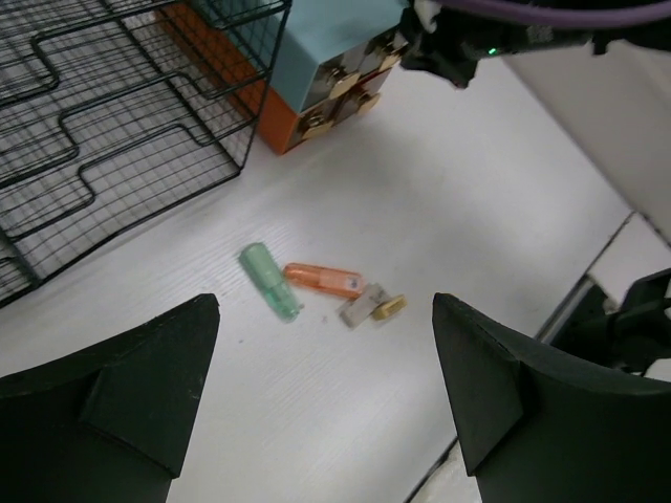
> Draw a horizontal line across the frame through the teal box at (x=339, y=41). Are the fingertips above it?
no
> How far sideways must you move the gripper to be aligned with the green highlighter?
0.074 m left
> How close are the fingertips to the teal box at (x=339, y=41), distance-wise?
0.305 m
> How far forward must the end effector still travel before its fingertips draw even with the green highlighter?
0.172 m
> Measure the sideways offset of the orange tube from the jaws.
0.005 m right
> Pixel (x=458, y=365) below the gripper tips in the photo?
yes
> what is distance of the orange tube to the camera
0.430 m
